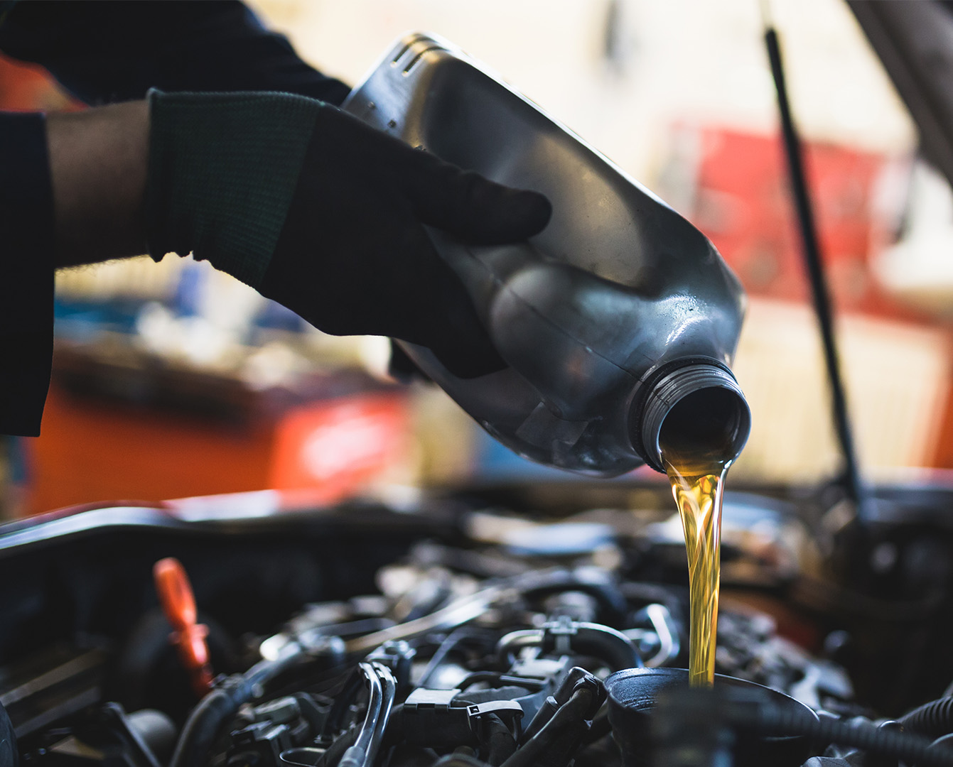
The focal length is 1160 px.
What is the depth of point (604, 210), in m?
0.569
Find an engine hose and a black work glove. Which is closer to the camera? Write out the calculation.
Engine hose: pixel (576, 641), depth ≈ 63.1 cm
Black work glove: pixel (329, 217), depth ≈ 54.0 cm
Comparison: 54.0 < 63.1
Closer to the camera: black work glove
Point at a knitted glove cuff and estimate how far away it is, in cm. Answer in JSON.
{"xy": [224, 175], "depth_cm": 53.5}
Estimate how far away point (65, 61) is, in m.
0.704
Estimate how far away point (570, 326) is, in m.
0.547
